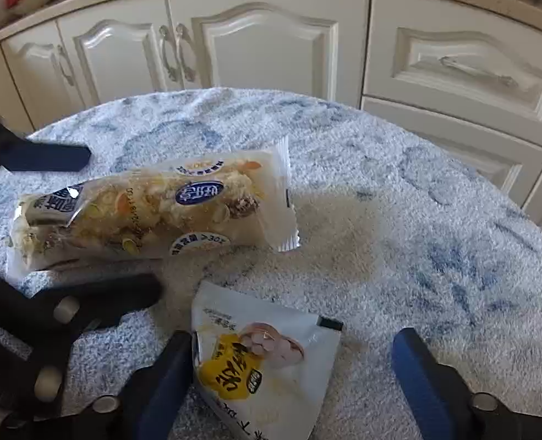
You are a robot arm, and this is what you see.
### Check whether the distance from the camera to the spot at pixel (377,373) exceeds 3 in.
Yes.

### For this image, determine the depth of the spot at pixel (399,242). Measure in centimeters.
Somewhere near 14.4 cm.

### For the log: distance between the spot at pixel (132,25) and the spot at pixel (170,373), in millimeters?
~777 mm

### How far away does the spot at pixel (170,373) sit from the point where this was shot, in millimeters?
The camera is 88 mm from the spot at pixel (170,373).

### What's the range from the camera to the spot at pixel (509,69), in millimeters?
Its depth is about 423 mm.

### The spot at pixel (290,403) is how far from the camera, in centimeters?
About 9.9 cm from the camera.

